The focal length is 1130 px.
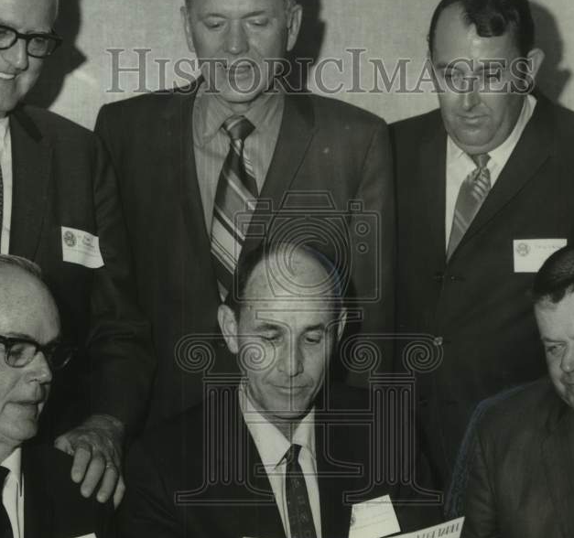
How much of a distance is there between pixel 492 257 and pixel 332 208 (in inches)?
18.5

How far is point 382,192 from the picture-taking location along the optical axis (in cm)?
315

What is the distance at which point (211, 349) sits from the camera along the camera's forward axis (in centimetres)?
306

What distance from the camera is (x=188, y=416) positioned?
305 cm

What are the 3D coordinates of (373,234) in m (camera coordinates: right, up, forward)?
(0.24, 0.09, 3.13)

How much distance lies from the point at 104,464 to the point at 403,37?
142 cm

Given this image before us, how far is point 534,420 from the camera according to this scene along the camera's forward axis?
311cm

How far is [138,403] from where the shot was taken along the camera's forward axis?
308cm

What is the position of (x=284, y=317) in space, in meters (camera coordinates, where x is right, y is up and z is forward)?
(-0.01, -0.13, 2.97)

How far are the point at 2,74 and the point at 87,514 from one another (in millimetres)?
1173

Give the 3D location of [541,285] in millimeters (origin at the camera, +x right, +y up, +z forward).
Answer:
(698, -46, 3091)

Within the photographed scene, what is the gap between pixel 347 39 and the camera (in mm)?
3152

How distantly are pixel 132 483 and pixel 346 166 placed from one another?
1.05m

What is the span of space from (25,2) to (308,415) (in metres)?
1.31

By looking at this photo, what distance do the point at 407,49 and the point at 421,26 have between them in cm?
7

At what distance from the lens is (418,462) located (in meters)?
3.07

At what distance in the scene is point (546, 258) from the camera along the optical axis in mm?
3118

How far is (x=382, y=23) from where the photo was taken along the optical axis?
3157 millimetres
